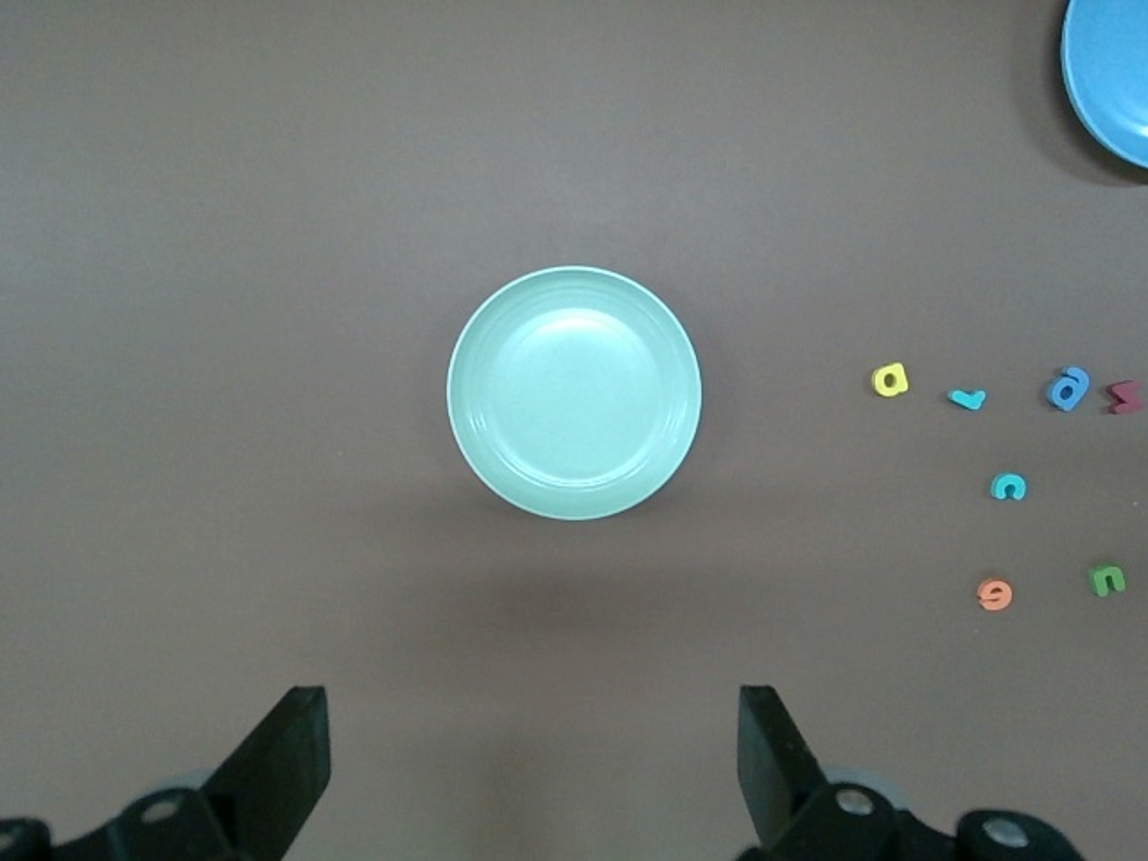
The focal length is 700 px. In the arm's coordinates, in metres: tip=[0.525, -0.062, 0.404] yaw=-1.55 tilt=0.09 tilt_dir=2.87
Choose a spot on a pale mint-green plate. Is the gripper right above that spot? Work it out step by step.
Pale mint-green plate: at (571, 381)
Spot straight below the gripper: (580, 428)
Error right in the image ~ -0.006 m
Error up in the image ~ 0.037 m
Image right, in the arm's axes = (cos(yaw), sin(yaw)) = (cos(-1.55), sin(-1.55)) = (0.021, -1.000)
Image up, in the arm's axes = (-sin(yaw), cos(yaw)) = (1.000, 0.021)
Move = error right * image right + error up * image up = -0.006 * (0.021, -1.000) + 0.037 * (1.000, 0.021) = (0.037, 0.007) m
New position = tip + move = (0.525, -0.062) + (0.037, 0.007) = (0.562, -0.055) m
Length of the move = sqrt(0.037**2 + 0.007**2) = 0.038 m
Lined up (within 0.02 m)? 0.038 >= 0.02, so no
